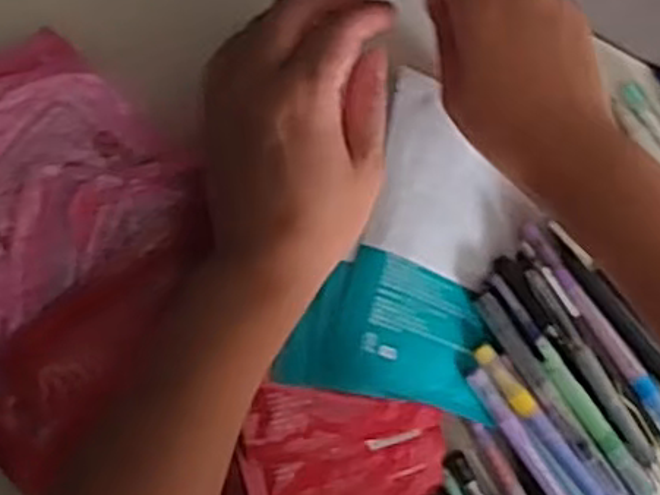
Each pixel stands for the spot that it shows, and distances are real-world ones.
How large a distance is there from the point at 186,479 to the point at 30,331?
14.9 cm

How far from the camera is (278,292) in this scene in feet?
1.34

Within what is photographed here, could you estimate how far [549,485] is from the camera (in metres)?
0.50

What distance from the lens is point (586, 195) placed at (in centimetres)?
41.1

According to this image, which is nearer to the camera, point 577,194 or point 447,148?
point 577,194

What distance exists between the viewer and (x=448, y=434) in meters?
0.53

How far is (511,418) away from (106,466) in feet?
0.72

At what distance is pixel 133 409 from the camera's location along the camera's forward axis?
0.39 metres

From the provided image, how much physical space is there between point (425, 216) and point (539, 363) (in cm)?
10.2

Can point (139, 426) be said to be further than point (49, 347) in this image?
No

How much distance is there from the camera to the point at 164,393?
0.39m

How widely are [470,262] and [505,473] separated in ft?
0.40

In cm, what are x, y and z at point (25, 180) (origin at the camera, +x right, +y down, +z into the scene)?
(-15.1, -3.2, 50.0)

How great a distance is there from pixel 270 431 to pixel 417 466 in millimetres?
89

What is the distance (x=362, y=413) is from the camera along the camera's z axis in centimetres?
50.5

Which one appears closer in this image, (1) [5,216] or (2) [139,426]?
(2) [139,426]

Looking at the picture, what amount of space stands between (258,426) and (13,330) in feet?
0.44

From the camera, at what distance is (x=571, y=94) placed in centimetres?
41.2

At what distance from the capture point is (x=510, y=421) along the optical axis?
1.637 feet

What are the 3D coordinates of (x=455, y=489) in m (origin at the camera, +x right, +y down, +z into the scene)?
(0.071, 0.136, 0.517)

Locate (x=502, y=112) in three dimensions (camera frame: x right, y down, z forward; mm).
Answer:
(78, -61, 424)
